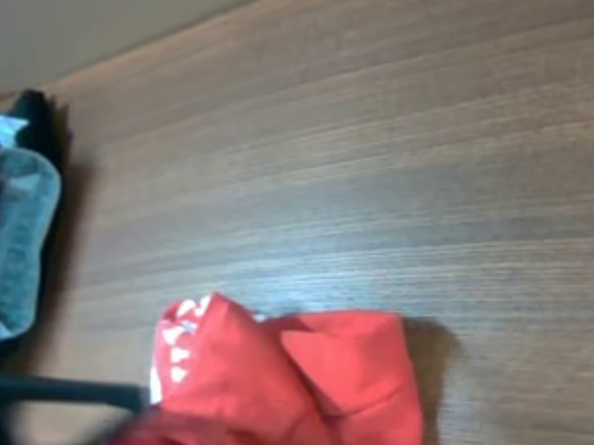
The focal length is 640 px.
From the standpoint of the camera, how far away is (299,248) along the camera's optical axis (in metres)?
0.443

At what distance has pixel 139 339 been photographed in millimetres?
518

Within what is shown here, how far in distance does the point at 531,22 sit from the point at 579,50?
0.125 ft

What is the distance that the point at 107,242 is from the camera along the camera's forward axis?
58.2cm

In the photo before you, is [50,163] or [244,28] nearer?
[244,28]

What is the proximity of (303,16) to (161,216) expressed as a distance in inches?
7.86

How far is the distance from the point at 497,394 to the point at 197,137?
332 mm

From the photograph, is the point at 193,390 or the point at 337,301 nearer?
the point at 193,390

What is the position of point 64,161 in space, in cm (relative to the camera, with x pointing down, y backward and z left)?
(-6.1, -66.8, 23.2)

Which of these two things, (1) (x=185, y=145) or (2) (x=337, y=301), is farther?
(1) (x=185, y=145)

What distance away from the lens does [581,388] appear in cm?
30.5

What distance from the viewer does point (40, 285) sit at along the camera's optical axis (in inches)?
24.77

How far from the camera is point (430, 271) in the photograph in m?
0.376

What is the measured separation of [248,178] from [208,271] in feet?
0.252

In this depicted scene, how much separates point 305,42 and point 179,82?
0.465ft

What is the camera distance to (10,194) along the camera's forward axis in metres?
0.623

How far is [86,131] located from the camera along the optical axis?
0.660 m

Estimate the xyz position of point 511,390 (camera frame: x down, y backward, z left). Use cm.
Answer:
(8.8, -32.5, -11.3)

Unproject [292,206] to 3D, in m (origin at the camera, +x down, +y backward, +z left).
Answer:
(-0.011, -0.460, 0.003)

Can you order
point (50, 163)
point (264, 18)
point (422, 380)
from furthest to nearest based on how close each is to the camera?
point (50, 163) > point (264, 18) > point (422, 380)

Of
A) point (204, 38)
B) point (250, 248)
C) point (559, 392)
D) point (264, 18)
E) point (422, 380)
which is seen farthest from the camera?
point (204, 38)

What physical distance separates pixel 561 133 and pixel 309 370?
0.193 metres

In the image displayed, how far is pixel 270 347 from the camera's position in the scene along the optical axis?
1.201 ft
